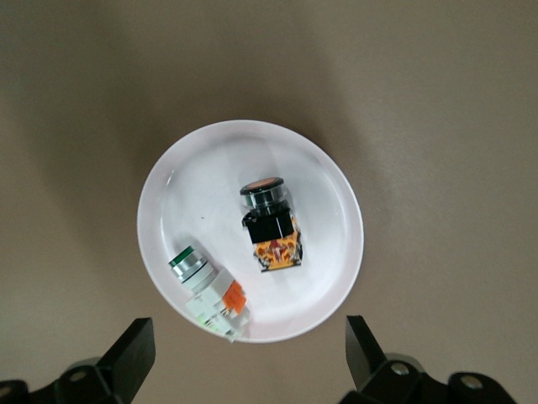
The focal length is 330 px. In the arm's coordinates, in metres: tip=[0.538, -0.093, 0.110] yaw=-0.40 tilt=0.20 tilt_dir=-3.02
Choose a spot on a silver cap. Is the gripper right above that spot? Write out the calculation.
Silver cap: at (208, 290)
Spot straight below the gripper: (275, 256)
Gap right in the image ≈ -0.054 m
Gap up in the image ≈ -0.029 m
Image right, in the arm's axes = (cos(yaw), sin(yaw)) = (cos(-0.40), sin(-0.40)) = (0.921, -0.389)
Image up, in the arm's axes = (-sin(yaw), cos(yaw)) = (0.389, 0.921)
Move = gap right * image right + gap up * image up = -0.054 * (0.921, -0.389) + (-0.029) * (0.389, 0.921) = (-0.061, -0.006) m
New position = tip + move = (0.538, -0.093) + (-0.061, -0.006) = (0.477, -0.099) m
Distance to move = sqrt((-0.061)^2 + (-0.006)^2) = 0.061 m
Lined up (within 0.02 m)? 0.061 >= 0.02, so no
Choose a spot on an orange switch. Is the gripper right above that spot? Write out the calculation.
Orange switch: at (271, 224)
Spot straight below the gripper: (275, 256)
Gap right in the image ≈ -0.003 m
Gap up in the image ≈ 0.027 m
Image right, in the arm's axes = (cos(yaw), sin(yaw)) = (cos(-0.40), sin(-0.40)) = (0.921, -0.389)
Image up, in the arm's axes = (-sin(yaw), cos(yaw)) = (0.389, 0.921)
Move = gap right * image right + gap up * image up = -0.003 * (0.921, -0.389) + 0.027 * (0.389, 0.921) = (0.008, 0.026) m
New position = tip + move = (0.538, -0.093) + (0.008, 0.026) = (0.546, -0.067) m
Distance to move = sqrt(0.008^2 + 0.026^2) = 0.027 m
Lined up (within 0.02 m)? 0.027 >= 0.02, so no
